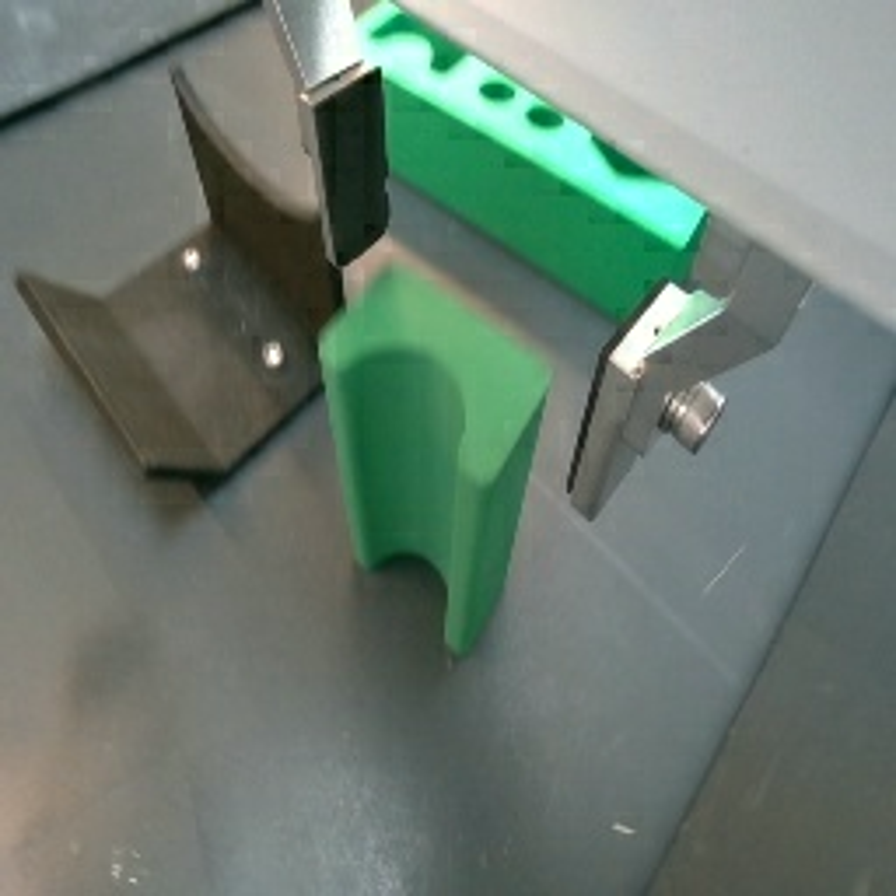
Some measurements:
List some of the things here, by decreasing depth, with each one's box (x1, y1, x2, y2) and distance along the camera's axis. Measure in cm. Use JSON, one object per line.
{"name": "green plastic block", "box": [360, 4, 707, 322], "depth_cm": 30.2}
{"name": "black metal bracket", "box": [18, 70, 343, 476], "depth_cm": 27.5}
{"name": "green plastic block", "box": [322, 266, 550, 654], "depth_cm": 16.8}

